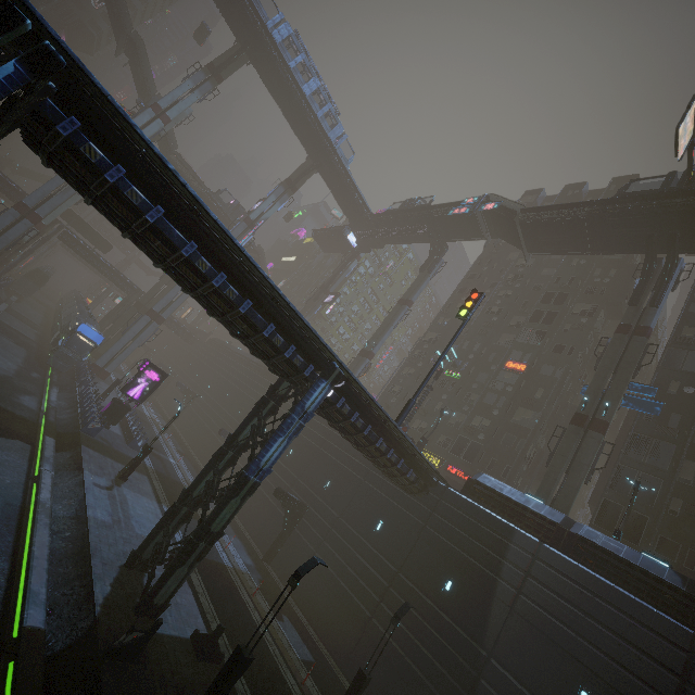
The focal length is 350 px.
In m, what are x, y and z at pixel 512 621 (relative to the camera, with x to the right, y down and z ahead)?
(8.15, 13.59, 17.22)

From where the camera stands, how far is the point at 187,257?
38.2ft

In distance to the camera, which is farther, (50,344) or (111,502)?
(50,344)

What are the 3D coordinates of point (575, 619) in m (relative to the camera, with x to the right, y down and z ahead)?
(10.45, 12.50, 15.97)

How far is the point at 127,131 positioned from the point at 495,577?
81.6 feet

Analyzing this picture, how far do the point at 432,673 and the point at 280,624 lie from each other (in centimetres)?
831

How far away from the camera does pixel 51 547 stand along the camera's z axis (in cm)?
1417

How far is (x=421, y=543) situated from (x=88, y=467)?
2047cm

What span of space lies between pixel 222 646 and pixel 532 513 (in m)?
17.1

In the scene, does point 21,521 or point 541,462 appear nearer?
point 21,521

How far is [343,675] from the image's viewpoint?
19297 millimetres

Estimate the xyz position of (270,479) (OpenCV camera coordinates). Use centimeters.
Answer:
(-705, 1215, 3200)

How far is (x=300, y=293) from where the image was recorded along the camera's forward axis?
79562 mm

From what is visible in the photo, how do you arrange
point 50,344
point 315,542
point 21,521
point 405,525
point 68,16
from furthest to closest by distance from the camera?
point 68,16
point 50,344
point 315,542
point 405,525
point 21,521

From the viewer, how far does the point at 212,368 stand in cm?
5434

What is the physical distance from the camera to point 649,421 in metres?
27.7

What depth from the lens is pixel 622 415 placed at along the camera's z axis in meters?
41.2

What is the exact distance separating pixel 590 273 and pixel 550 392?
1698 centimetres

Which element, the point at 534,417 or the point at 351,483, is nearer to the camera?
the point at 351,483

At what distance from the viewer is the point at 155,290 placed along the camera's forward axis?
52844 millimetres

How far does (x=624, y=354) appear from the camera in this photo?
26.7 meters

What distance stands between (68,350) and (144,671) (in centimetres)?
3332

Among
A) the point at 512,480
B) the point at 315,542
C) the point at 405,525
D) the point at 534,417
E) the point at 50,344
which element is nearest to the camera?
the point at 405,525
